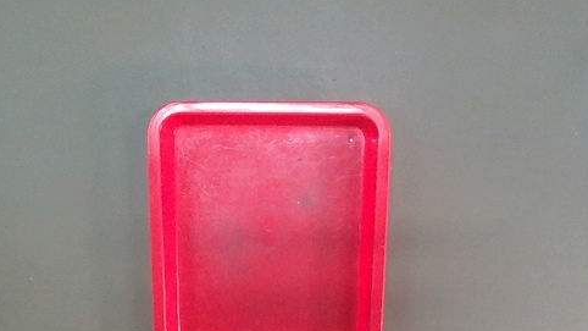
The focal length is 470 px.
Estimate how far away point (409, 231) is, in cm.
55.2
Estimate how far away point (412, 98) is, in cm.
52.7
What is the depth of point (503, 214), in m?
0.546
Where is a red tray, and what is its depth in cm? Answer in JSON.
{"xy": [270, 192], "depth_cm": 54.8}
